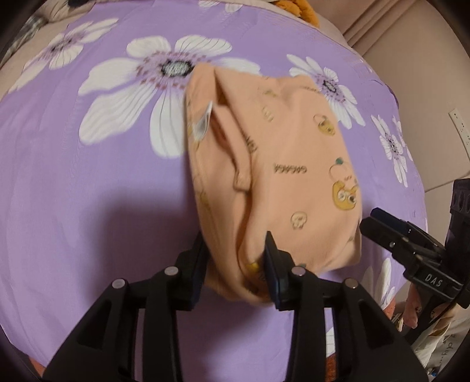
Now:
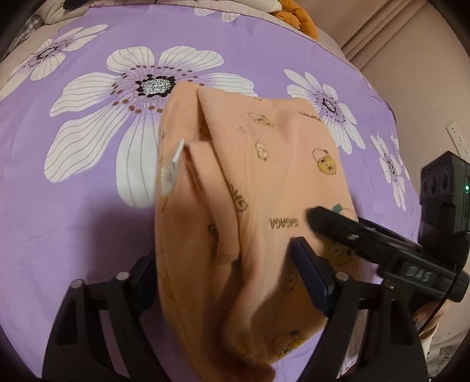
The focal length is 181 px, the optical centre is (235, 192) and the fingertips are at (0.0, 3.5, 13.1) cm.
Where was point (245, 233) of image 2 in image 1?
[254, 168]
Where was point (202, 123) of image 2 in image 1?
[219, 95]
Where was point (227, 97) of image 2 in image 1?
[239, 76]
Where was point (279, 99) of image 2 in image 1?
[283, 78]
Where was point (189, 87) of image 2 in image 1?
[207, 68]
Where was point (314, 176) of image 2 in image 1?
[315, 135]
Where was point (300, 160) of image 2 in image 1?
[302, 123]
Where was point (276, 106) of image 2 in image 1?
[280, 84]
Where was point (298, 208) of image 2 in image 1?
[300, 160]
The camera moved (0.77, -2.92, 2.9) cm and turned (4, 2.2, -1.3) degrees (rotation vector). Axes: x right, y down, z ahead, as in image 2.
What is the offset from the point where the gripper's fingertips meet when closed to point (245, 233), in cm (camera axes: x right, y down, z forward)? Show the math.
Match in image 1: (254, 168)
Lens distortion: small
With the camera's turn undone = (254, 168) rotated by (-4, -2.2, 1.3) degrees = (247, 181)
Shift in y = 181 - 233 = -52 px
Pixels from centre = 181 - 192 = -11 px
Depth = (focal length * move down - pixels from centre * move ahead) / shift = (181 * (-2.92) - (-11) * 2.9) / (-52) = (-528.52 - (-31.9)) / (-52) = -496.62 / (-52) = 9.6 cm
Right of the camera = (x - centre x) * depth / focal length = (245 - 235) * 9.6 / 181 = 0.5 cm
Down from the camera = (y - centre y) * depth / focal length = (233 - 192) * 9.6 / 181 = 2.2 cm
Offset = (right, down, depth) - fingertips = (0.5, 2.2, 9.6) - (0.0, 3.5, 13.1) = (0.5, -1.3, -3.5) cm
Would closing now pinch that exact spot? no
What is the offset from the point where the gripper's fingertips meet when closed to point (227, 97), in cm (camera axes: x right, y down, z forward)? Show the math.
Match in image 1: (239, 76)
Lens distortion: too large to triangulate
Estimated depth ≈ 13.9 cm
Right of the camera ≈ -0.7 cm
Down from the camera ≈ -8.0 cm
Offset = (right, down, depth) - fingertips = (-0.7, -8.0, 13.9) - (0.0, 3.5, 13.1) = (-0.7, -11.5, 0.8) cm
Would closing now pinch that exact spot? no
